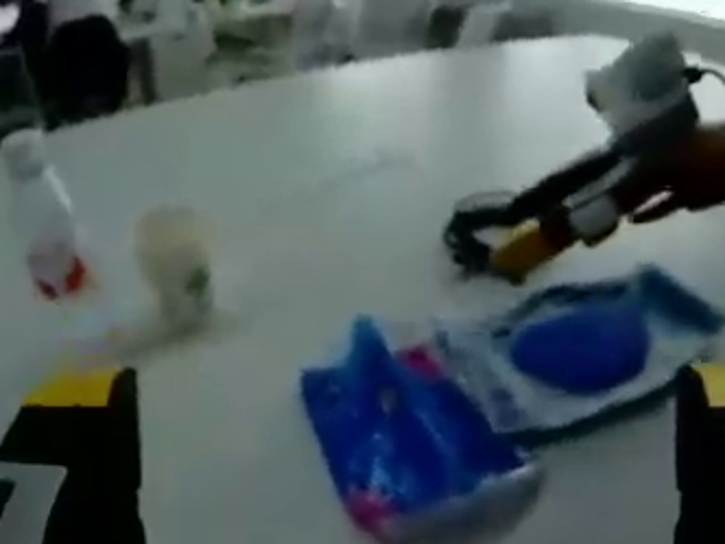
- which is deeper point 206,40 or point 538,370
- point 206,40
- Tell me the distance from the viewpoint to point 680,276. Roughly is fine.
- 36 centimetres
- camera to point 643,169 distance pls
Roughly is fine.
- 26 centimetres
